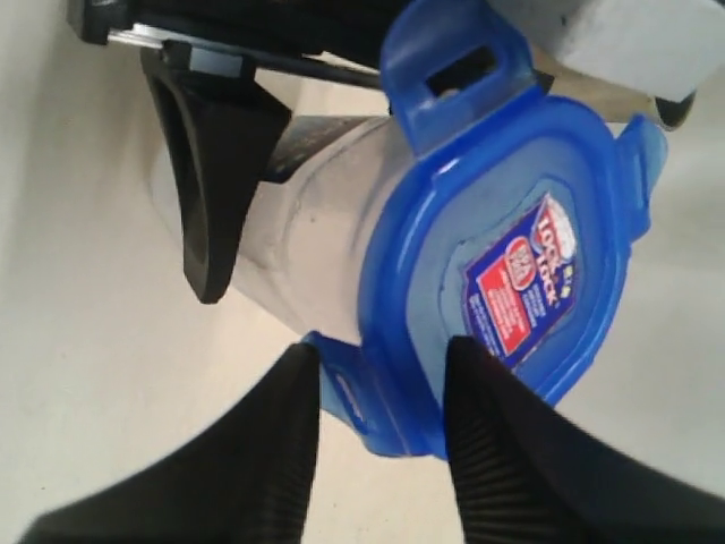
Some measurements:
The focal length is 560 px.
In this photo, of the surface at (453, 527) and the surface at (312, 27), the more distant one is the surface at (453, 527).
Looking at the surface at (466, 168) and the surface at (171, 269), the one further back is the surface at (171, 269).
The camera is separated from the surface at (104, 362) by 23 cm.
